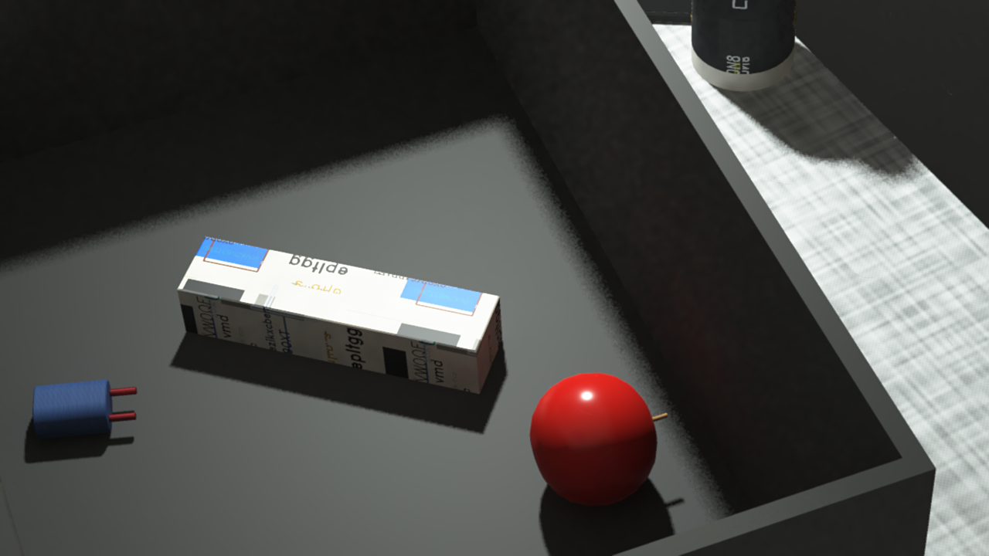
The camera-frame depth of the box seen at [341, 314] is 5 feet.
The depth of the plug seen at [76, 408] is 5 feet.
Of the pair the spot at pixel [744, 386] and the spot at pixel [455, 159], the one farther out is the spot at pixel [455, 159].
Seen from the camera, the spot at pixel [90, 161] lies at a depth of 5 feet.
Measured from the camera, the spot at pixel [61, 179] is 5 feet away.
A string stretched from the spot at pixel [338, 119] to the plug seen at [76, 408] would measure 1 foot.
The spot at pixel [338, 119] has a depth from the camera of 5 feet.
